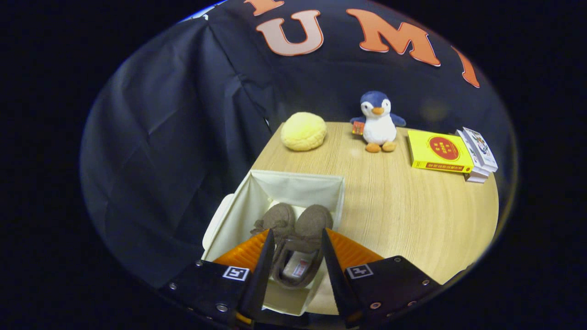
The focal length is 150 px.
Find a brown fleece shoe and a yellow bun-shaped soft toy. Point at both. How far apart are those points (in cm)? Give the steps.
Brown fleece shoe: pixel (278, 219), depth ≈ 30.6 cm
Yellow bun-shaped soft toy: pixel (304, 126), depth ≈ 47.9 cm
Offset across the image ≈ 29.5 cm
Depth offset = 47.9 - 30.6 = 17.3 cm
Straight-line distance = √(offset across the image² + depth offset²) = √(29.5² + 17.3²) = 34.2 cm
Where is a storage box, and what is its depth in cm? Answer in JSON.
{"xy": [268, 188], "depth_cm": 32.4}
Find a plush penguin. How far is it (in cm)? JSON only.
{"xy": [379, 131], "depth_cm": 42.4}
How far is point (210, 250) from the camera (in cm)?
18.6
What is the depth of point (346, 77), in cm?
51.9
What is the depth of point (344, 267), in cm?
7.4
